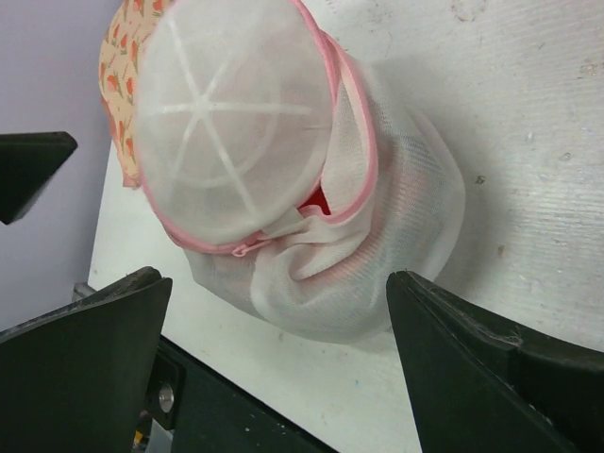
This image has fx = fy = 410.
How far does the camera sit from the surface at (437, 295)?
1) 6.7 centimetres
2) 18.6 centimetres
3) 11.1 centimetres
4) 31.0 centimetres
3
distance from the surface at (86, 41) to the surface at (437, 295)?
1) 144.5 centimetres
2) 272.6 centimetres
3) 76.6 centimetres
4) 40.6 centimetres
3
Checking: how far is the surface at (152, 413) from my camera right now?
1) 45.3 centimetres
2) 75.2 centimetres
3) 27.2 centimetres
4) 124.9 centimetres
1
Check if the surface at (124, 102) is closer to camera than the surface at (86, 41).
1) No
2) Yes
2
